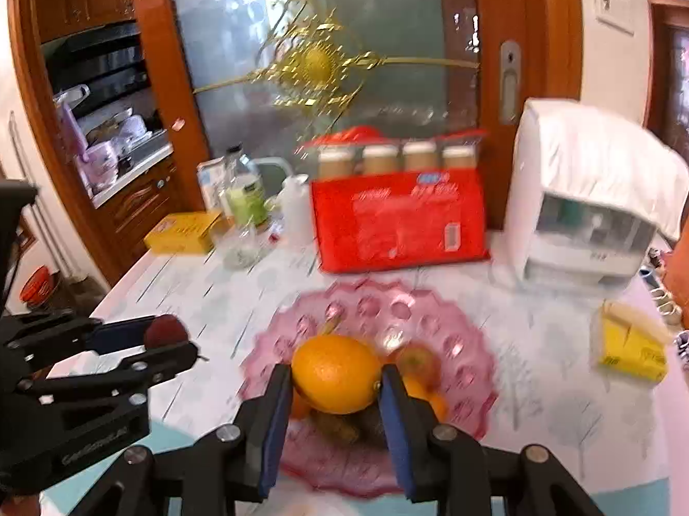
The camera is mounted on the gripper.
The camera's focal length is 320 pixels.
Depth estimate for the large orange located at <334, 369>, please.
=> 4.4 inches
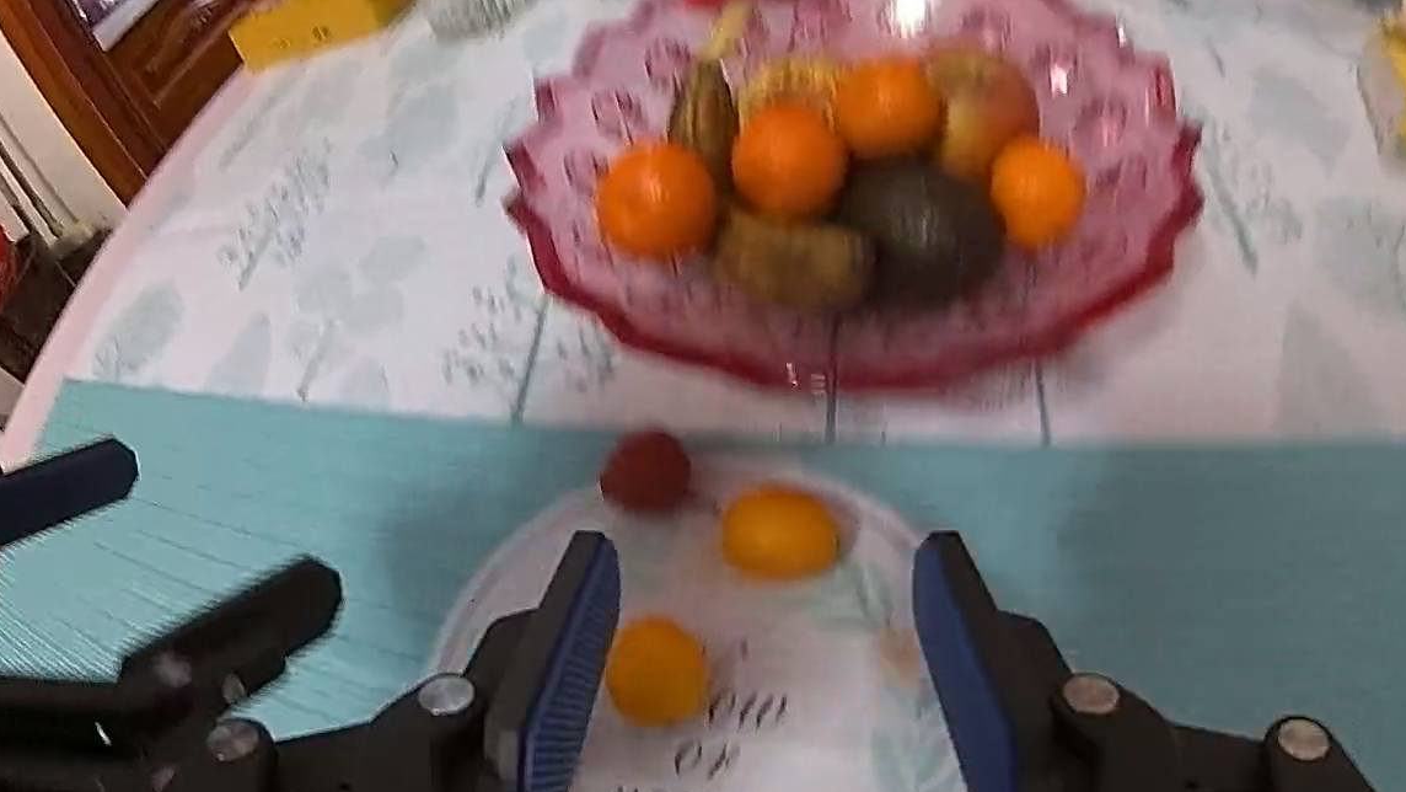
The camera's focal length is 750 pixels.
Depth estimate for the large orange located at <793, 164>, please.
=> 10.4 inches
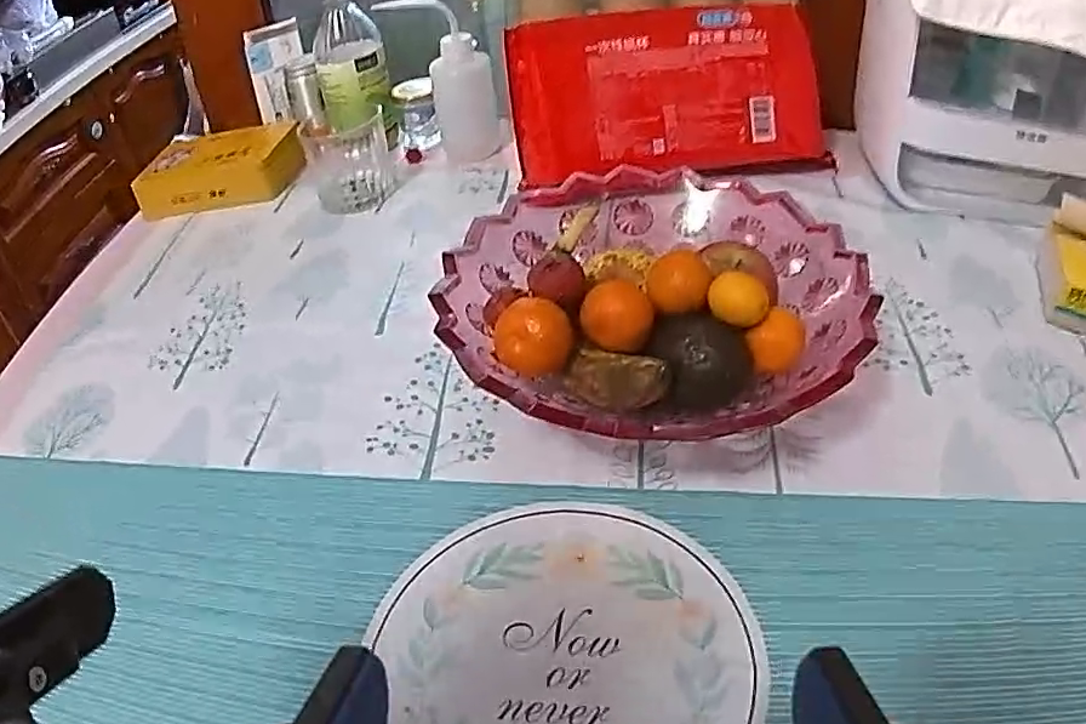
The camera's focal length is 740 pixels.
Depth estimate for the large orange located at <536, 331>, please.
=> 16.3 inches
